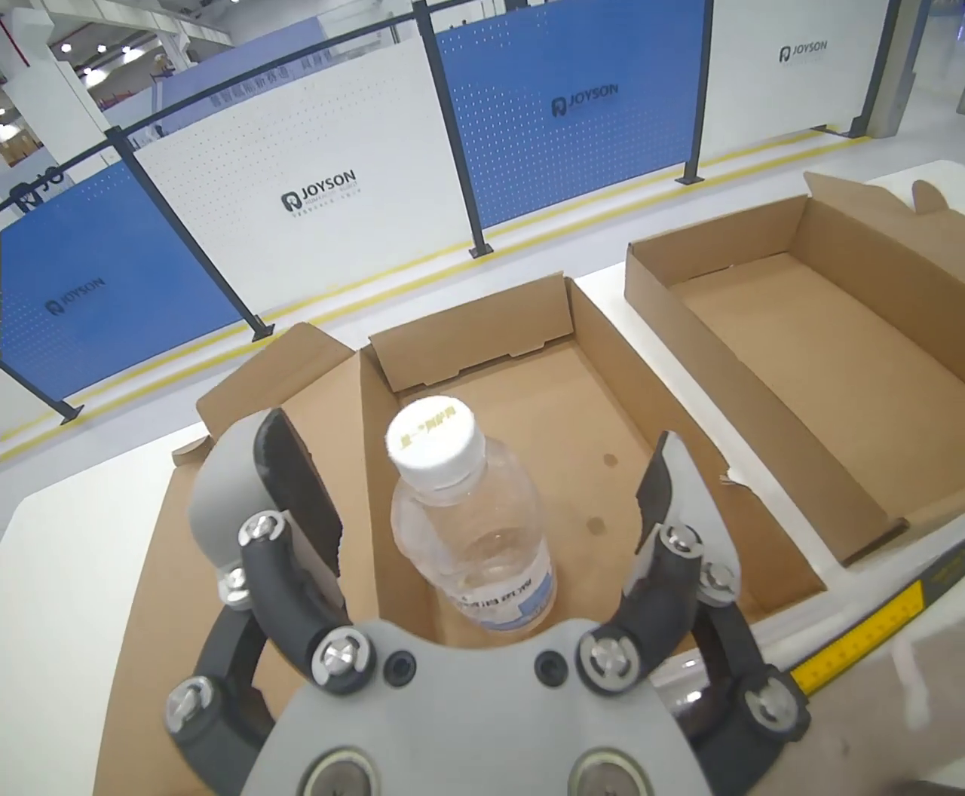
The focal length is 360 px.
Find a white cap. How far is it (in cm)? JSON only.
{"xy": [433, 440], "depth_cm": 11.2}
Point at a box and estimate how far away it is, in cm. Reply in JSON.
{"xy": [816, 316], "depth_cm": 33.5}
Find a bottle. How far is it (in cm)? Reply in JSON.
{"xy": [467, 509], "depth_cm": 12.7}
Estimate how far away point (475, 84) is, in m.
1.711
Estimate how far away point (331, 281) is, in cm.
224.8
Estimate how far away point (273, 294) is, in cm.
220.1
